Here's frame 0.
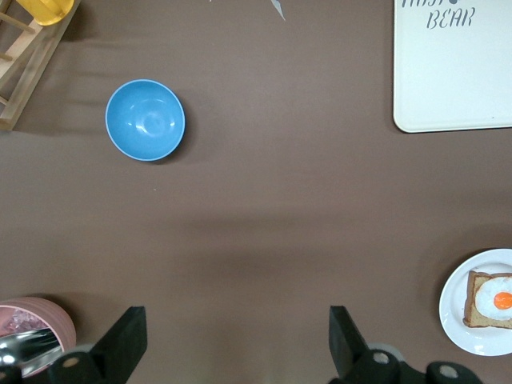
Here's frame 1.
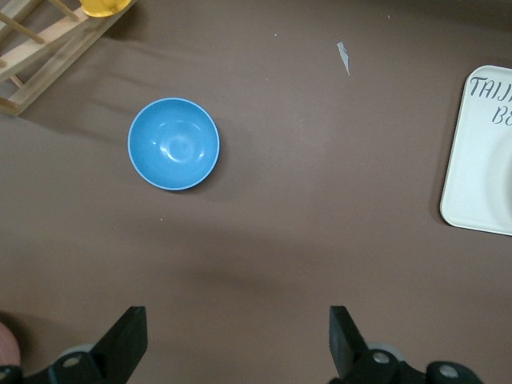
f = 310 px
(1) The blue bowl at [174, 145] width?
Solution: 13.7 cm
